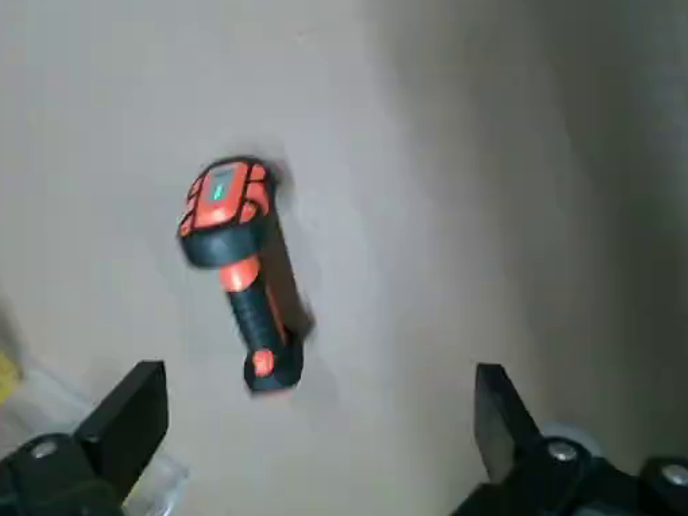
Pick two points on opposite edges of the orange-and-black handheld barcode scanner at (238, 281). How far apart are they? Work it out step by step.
True size ~ 19.8 cm
Endpoints: (219, 161), (256, 390)
Size in the image = sqrt((256 - 219)**2 + (390 - 161)**2) = 232 px
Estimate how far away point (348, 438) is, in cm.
52.8
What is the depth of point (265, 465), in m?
0.539
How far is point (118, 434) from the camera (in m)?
0.113
